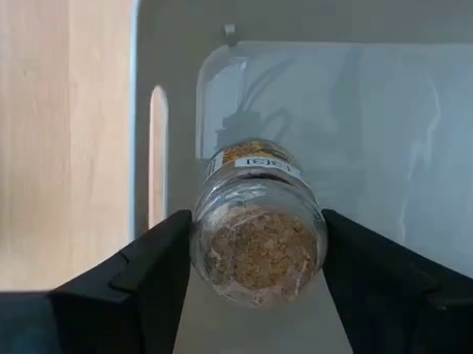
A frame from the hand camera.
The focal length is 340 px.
[INFO] fingertips to the small jar at [259, 235]: 25 mm
